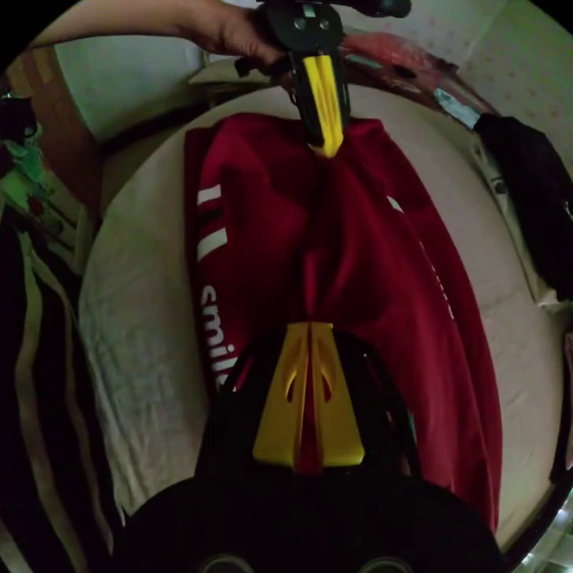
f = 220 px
[request] How far does the surface at x=138, y=358 lie from the point of view of this shot? I need it in centimetres. Reply in plain English.
[reply] The surface at x=138, y=358 has a depth from the camera of 16.7 cm.
[request] I'd like the distance from the camera to the surface at x=152, y=410. I need it in centimetres. Reply in plain English.
[reply] The surface at x=152, y=410 appears at a camera distance of 15.6 cm.
[request] Distance, the surface at x=152, y=410 to the surface at x=153, y=164? I need it in centimetres. Reply in plain English.
[reply] The Euclidean distance from the surface at x=152, y=410 to the surface at x=153, y=164 measures 29.3 cm.
[request] Camera-wise, the surface at x=481, y=301 or the surface at x=128, y=433, which is closer? Reply in plain English.
[reply] Between the surface at x=481, y=301 and the surface at x=128, y=433, the one closer to the camera is the surface at x=128, y=433.
[request] What distance is the surface at x=404, y=181 from the camera at? I need it in centimetres. Reply in plain English.
[reply] The camera sees the surface at x=404, y=181 at a depth of 26.5 cm.
[request] Is the separation between the surface at x=437, y=250 and the camera under 45 cm? Return a boolean.
[reply] True
[request] So how far away from us is the surface at x=153, y=164 in this picture? I need it in centimetres. Reply in plain English.
[reply] The range from the camera to the surface at x=153, y=164 is 25.2 cm.
